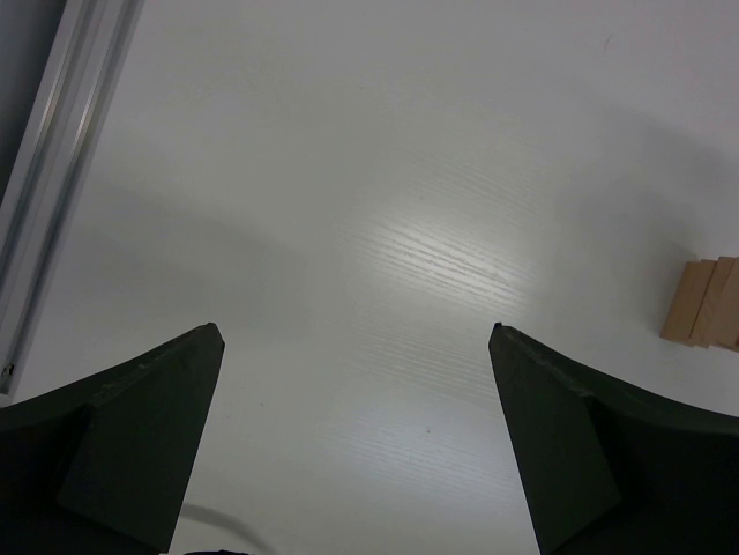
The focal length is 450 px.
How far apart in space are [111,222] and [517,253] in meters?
0.314

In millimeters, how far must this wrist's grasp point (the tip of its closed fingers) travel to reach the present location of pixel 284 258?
207

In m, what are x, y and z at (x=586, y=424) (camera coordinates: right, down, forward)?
(0.039, 0.027, 0.082)

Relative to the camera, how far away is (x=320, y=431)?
0.365 m

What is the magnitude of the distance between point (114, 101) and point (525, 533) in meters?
0.488

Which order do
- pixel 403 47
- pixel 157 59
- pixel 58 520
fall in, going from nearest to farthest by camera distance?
1. pixel 58 520
2. pixel 157 59
3. pixel 403 47

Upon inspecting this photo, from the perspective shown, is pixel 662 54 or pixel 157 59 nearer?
pixel 157 59

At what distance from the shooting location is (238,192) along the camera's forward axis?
1.093ft

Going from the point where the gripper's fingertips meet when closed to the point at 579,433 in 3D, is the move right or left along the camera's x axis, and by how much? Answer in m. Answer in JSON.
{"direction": "right", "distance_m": 0.046}

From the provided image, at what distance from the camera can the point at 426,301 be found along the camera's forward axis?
36.9 cm

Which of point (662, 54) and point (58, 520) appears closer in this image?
point (58, 520)

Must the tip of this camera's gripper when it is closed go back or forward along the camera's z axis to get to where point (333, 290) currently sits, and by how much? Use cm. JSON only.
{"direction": "forward", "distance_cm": 20.4}

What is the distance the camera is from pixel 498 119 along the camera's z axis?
1.190ft

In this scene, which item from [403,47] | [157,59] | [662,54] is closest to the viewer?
[157,59]

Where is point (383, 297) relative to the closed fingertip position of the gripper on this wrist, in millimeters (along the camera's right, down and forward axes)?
(15, -3, 212)

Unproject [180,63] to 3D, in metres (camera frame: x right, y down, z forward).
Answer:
(-0.136, -0.152, 0.317)

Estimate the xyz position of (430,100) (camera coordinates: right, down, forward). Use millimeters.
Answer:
(44, -138, 351)

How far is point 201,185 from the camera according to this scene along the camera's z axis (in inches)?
12.92

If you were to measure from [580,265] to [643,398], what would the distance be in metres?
0.334

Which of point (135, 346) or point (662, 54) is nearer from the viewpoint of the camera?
point (135, 346)

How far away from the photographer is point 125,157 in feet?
1.041

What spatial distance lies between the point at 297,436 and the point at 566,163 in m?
0.315

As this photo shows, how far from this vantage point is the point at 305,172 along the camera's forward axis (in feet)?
1.116

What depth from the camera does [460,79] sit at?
353 mm

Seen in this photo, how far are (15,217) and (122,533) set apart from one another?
1.054ft

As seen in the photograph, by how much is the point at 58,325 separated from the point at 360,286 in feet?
0.726

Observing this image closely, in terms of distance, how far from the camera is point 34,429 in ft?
0.224
